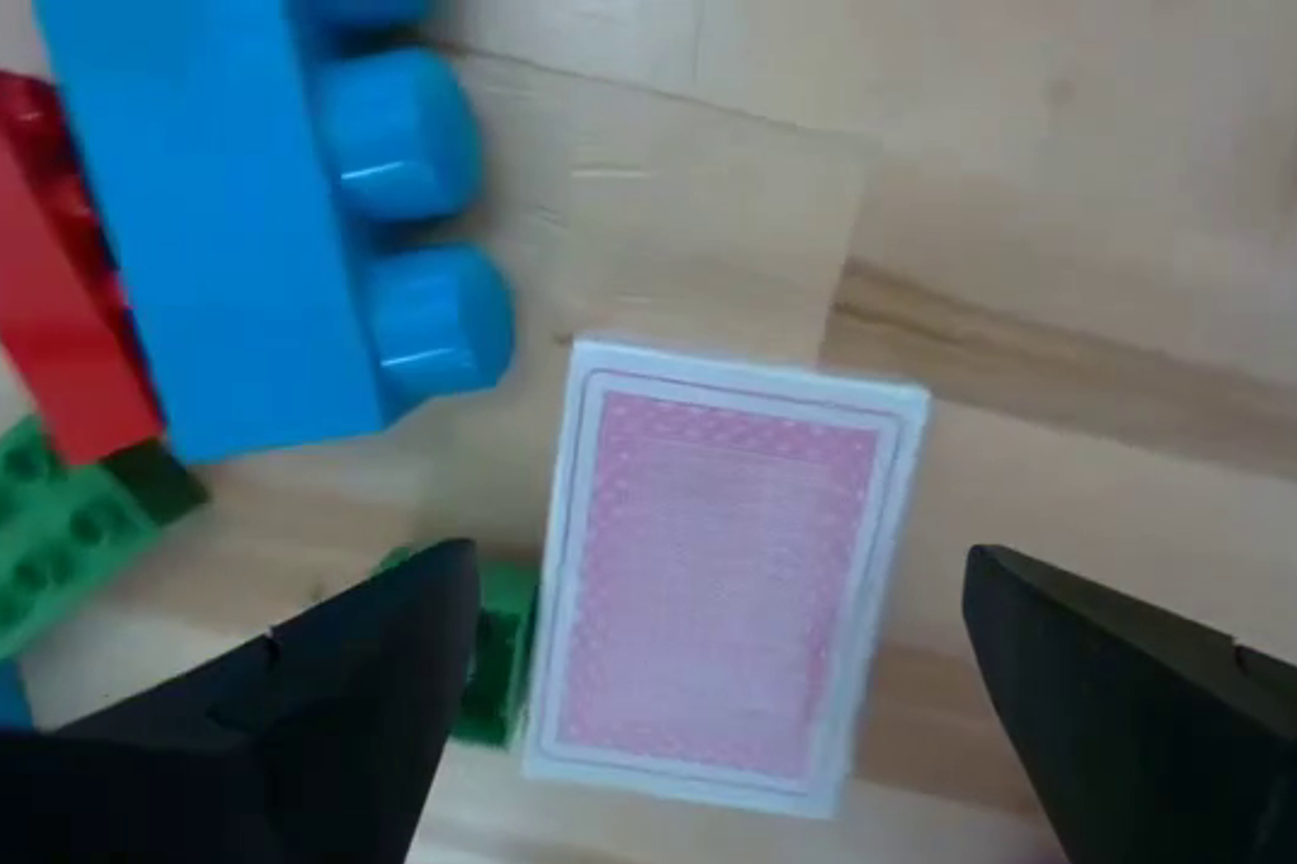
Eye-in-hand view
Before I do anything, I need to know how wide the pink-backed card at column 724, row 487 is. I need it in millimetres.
I'd estimate 67 mm.
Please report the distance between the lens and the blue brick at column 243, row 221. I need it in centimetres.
12.6 cm or so.
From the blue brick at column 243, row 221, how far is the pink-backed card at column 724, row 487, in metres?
Estimated: 0.094 m.
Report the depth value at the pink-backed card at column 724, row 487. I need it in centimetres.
Maybe 14.8 cm.
